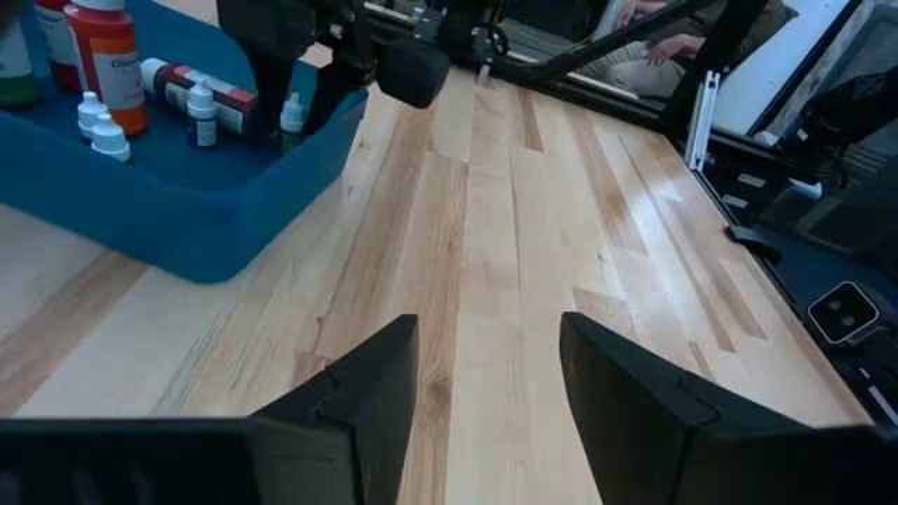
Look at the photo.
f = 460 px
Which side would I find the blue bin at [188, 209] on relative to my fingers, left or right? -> The blue bin at [188, 209]? left.
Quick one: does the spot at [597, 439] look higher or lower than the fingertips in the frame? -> In the frame, the spot at [597, 439] appears lower than the fingertips.
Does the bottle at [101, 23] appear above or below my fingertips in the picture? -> In the picture, the bottle at [101, 23] is above the fingertips.
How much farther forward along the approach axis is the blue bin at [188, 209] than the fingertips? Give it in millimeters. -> The blue bin at [188, 209]: 102 millimeters.
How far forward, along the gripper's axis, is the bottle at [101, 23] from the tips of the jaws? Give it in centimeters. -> About 20.3 centimeters.
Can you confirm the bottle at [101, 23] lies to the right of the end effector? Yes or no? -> no
